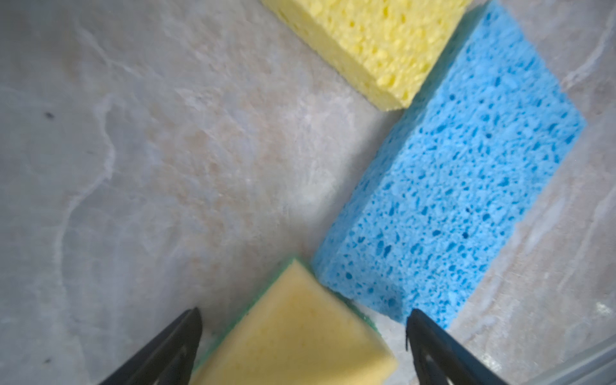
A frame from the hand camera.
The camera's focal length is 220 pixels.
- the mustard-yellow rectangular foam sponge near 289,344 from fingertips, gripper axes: left by 0.6 cm, then down by 0.0 cm, then back by 1.0 cm
